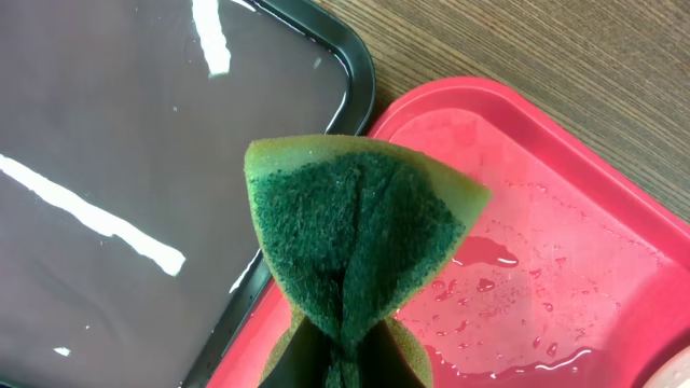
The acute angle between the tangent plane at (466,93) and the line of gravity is 36 degrees.
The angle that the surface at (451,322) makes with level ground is 1 degree.
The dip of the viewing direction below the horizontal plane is 73 degrees.
